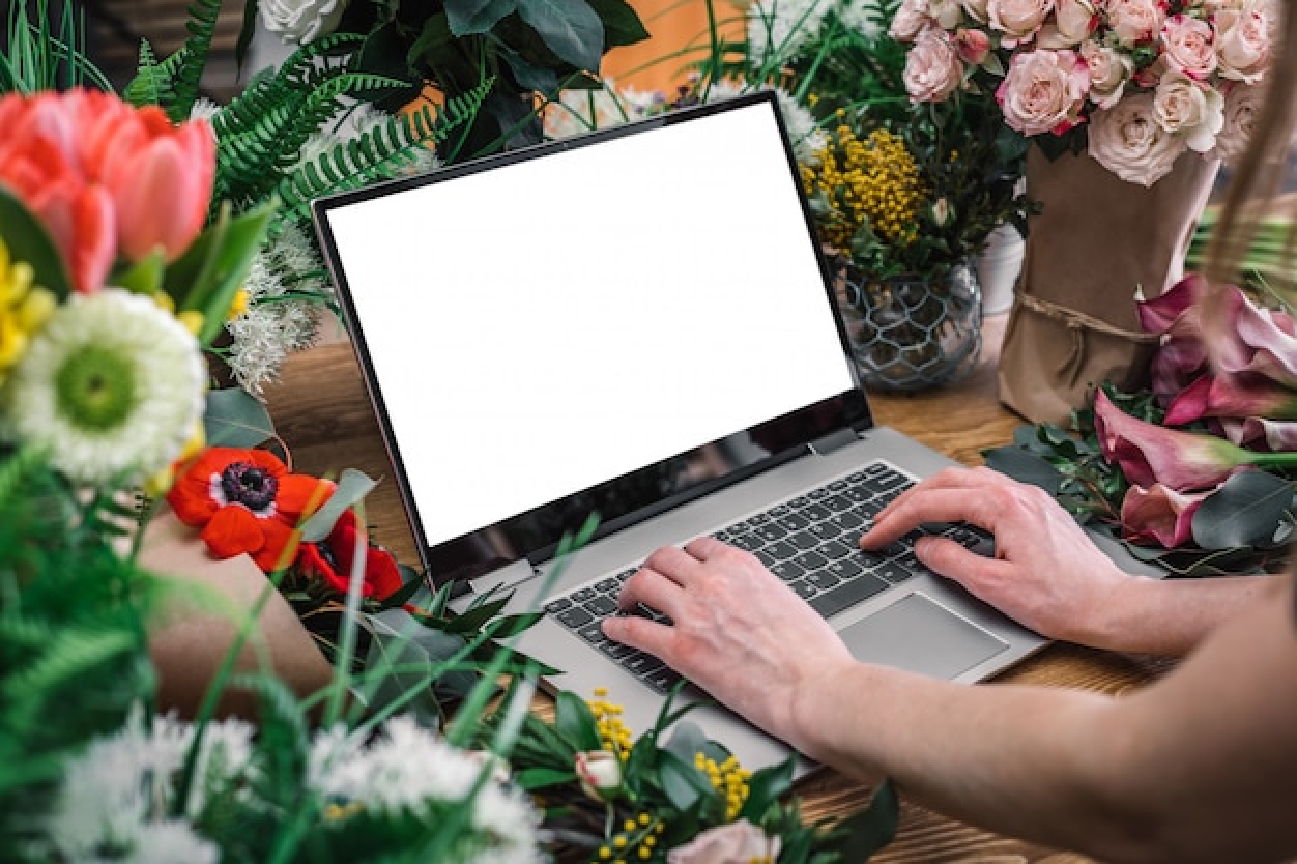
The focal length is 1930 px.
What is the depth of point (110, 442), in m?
0.790
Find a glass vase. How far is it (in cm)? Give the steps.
Pixel: (912, 326)
Endpoints: (846, 328), (981, 324)
Apparent size = sqrt((981 - 846)^2 + (328 - 324)^2) = 135 px
Actual size: about 9.7 cm
Depth = focal length * actual size / apparent size = 1930 * 9.7 / 135 = 138.7 cm
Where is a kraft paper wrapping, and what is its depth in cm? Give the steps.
Pixel: (1092, 278)
Endpoints: (1030, 421), (1186, 154)
Apparent size = sqrt((1186 - 1030)^2 + (421 - 154)^2) = 309 px
Actual size: about 21.2 cm
Depth = focal length * actual size / apparent size = 1930 * 21.2 / 309 = 132.4 cm
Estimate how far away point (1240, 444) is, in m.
1.182
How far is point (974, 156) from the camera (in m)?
1.351
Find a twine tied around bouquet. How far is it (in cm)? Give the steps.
Pixel: (1078, 334)
Endpoints: (1018, 301), (1155, 344)
Apparent size = sqrt((1155 - 1018)^2 + (344 - 301)^2) = 144 px
Actual size: about 10.0 cm
Depth = focal length * actual size / apparent size = 1930 * 10.0 / 144 = 134.0 cm
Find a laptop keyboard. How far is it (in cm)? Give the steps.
Pixel: (790, 554)
Endpoints: (570, 628), (985, 533)
Apparent size = sqrt((985 - 570)^2 + (628 - 533)^2) = 426 px
Actual size: about 26.1 cm
Depth = focal length * actual size / apparent size = 1930 * 26.1 / 426 = 118.2 cm
